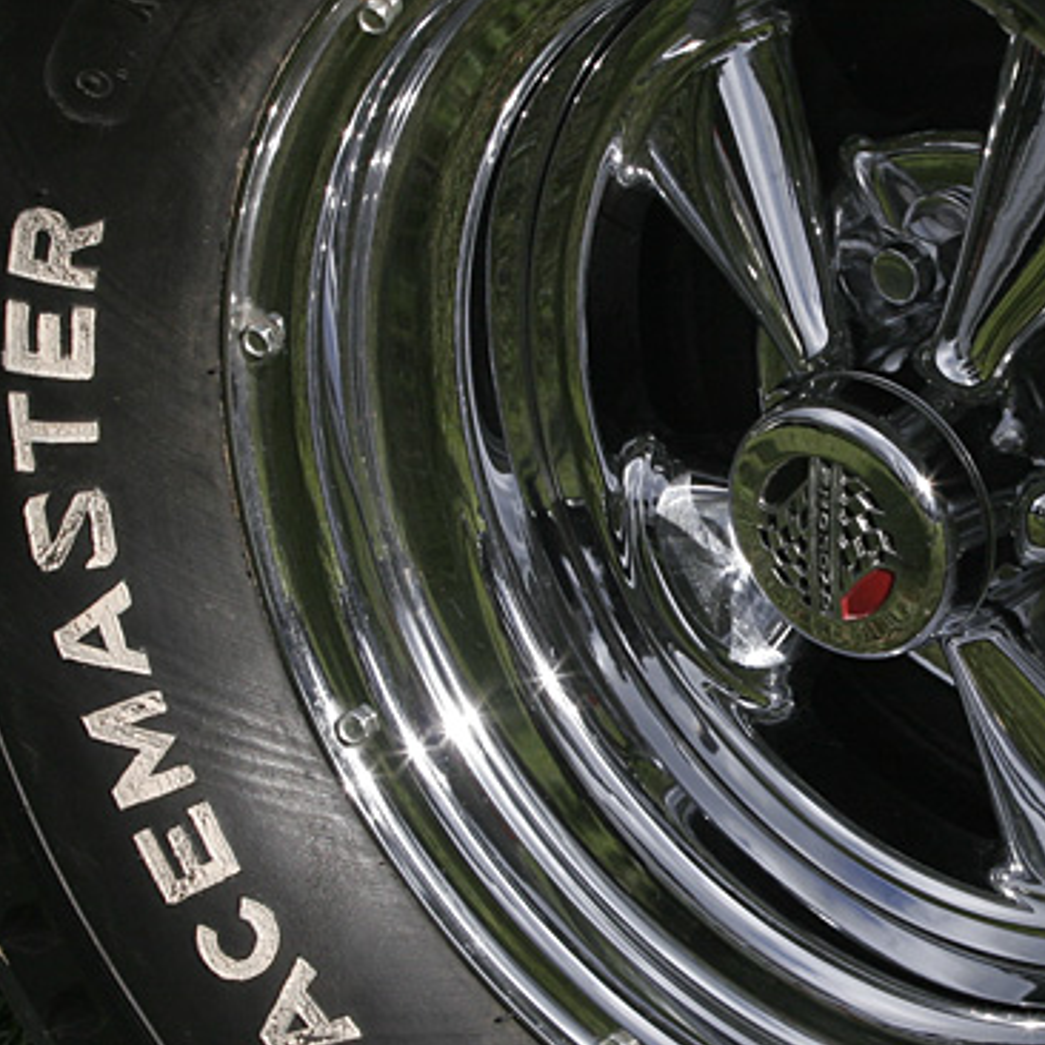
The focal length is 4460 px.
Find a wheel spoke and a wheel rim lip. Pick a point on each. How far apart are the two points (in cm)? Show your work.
Wheel spoke: pixel (758, 187), depth ≈ 129.4 cm
Wheel rim lip: pixel (601, 843), depth ≈ 133.6 cm
Offset across the image ≈ 19.9 cm
Depth offset = 133.6 - 129.4 = 4.2 cm
Straight-line distance = √(offset across the image² + depth offset²) = √(19.9² + 4.2²) = 20.3 cm
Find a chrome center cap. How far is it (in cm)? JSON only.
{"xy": [855, 515], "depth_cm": 125.7}
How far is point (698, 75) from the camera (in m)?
1.293
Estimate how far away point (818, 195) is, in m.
1.291
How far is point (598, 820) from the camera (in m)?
1.338
